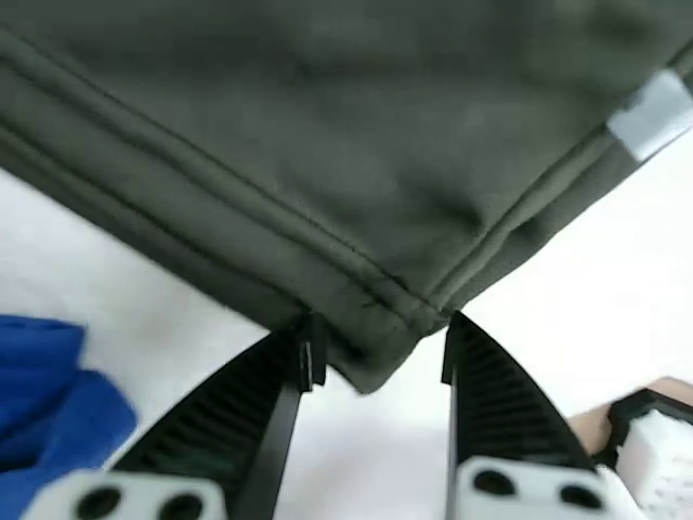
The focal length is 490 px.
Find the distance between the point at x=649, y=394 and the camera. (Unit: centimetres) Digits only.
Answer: 17.6
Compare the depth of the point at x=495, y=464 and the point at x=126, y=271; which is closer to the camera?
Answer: point at x=495, y=464
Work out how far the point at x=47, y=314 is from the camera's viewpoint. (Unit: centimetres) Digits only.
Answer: 13.4
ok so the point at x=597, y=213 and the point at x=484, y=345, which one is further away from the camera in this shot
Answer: point at x=597, y=213
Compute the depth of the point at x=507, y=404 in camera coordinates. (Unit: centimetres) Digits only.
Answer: 9.5
